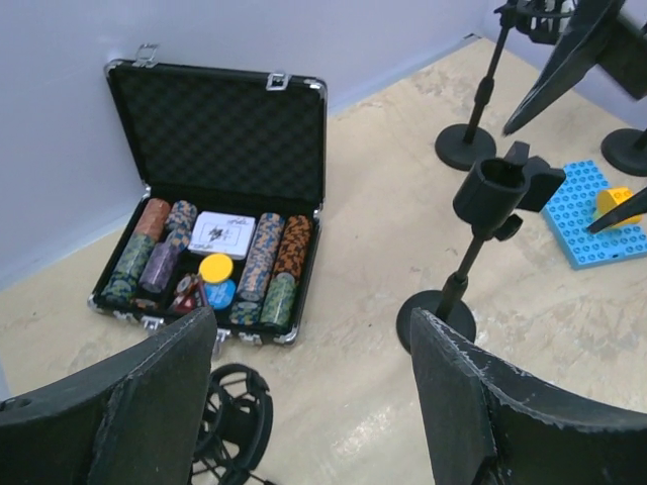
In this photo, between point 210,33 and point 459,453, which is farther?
point 210,33

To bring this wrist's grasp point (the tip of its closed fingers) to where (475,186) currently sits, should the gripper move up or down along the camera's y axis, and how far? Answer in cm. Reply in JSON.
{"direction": "up", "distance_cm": 6.8}

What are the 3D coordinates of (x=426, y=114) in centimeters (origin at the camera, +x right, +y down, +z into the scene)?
(20.2, -25.2, 85.2)

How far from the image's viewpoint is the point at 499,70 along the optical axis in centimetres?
92.0

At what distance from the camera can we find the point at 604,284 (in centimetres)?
63.7

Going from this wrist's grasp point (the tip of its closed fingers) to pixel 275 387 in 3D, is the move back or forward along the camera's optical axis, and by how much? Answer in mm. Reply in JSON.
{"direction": "forward", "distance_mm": 426}

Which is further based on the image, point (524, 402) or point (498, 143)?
point (498, 143)

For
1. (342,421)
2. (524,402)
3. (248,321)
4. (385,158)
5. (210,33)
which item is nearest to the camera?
(524,402)

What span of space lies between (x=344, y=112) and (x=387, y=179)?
19.2 cm

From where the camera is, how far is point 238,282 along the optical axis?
0.649m

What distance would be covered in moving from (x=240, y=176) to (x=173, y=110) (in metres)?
0.133

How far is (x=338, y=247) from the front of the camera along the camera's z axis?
0.692m

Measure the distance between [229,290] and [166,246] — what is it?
0.118 meters

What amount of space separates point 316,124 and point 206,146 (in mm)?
180

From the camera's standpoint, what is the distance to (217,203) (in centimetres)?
70.4

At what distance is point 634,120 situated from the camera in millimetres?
819

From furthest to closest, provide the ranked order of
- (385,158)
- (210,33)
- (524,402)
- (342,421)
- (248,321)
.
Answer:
(385,158) → (210,33) → (248,321) → (342,421) → (524,402)

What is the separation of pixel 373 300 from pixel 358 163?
274 millimetres

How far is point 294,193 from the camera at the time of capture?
685 millimetres

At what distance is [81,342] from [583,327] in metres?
0.714

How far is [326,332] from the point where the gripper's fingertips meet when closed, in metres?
0.477

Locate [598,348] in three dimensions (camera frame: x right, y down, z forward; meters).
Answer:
(0.382, 0.146, 0.585)

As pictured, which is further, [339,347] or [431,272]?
[431,272]

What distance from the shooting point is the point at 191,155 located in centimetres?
67.1

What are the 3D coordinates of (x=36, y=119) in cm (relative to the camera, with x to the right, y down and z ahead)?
(-37.8, -16.2, 57.9)

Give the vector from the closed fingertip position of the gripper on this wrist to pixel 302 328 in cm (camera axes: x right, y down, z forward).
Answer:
(-2.5, 9.7, 47.1)

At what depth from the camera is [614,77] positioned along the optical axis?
0.268 m
